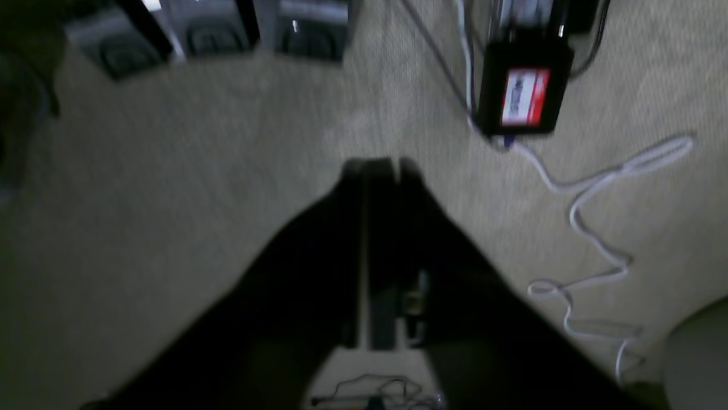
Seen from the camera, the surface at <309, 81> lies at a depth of twenty-two centimetres.
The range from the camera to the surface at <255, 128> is twenty-four centimetres.
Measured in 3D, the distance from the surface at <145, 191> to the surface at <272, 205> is eight centimetres.
